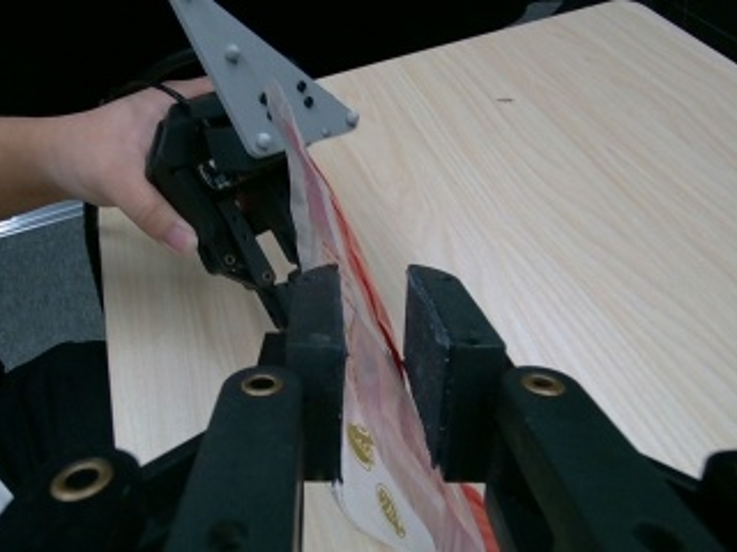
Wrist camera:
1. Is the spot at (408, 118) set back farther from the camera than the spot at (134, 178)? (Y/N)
Y
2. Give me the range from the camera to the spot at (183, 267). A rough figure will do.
37 cm
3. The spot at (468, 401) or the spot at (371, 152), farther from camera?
The spot at (371, 152)
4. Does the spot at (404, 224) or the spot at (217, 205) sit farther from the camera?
The spot at (404, 224)
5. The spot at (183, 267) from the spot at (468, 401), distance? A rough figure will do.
33 cm
